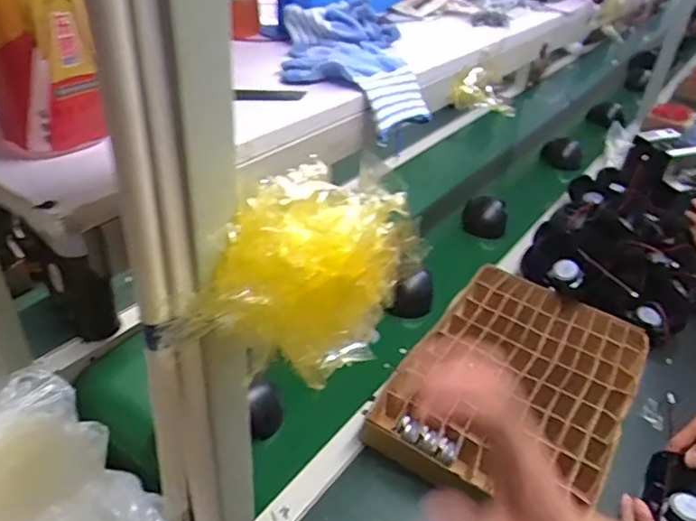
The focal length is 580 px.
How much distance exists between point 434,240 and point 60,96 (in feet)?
3.728

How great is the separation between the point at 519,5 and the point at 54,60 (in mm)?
768

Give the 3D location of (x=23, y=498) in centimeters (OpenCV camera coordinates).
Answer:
(-36.7, 26.9, 64.8)

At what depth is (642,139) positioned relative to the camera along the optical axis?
57.70 inches

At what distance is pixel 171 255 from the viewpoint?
14.49 inches

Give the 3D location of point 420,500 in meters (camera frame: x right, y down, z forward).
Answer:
(0.094, 0.313, 0.749)

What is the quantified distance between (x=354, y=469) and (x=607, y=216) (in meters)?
0.727

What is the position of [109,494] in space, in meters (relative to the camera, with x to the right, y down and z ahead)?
(-0.278, 0.273, 0.670)

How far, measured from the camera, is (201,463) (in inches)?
19.67

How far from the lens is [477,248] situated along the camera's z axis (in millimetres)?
1353

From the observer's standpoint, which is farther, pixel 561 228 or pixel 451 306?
pixel 561 228

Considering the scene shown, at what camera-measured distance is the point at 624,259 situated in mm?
1116

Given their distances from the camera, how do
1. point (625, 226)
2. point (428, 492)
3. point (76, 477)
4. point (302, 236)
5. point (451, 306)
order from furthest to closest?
point (625, 226), point (451, 306), point (428, 492), point (76, 477), point (302, 236)

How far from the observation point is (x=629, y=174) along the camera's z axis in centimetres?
136.4

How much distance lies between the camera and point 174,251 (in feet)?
1.206

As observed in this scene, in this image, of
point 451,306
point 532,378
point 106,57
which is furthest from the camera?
point 451,306

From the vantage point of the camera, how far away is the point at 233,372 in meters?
0.445

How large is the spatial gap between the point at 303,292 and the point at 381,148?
257 mm

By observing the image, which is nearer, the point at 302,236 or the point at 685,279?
the point at 302,236

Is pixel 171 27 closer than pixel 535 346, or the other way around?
pixel 171 27

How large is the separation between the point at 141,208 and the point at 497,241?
1.090 m

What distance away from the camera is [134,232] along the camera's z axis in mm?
349

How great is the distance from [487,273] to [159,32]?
87.2cm
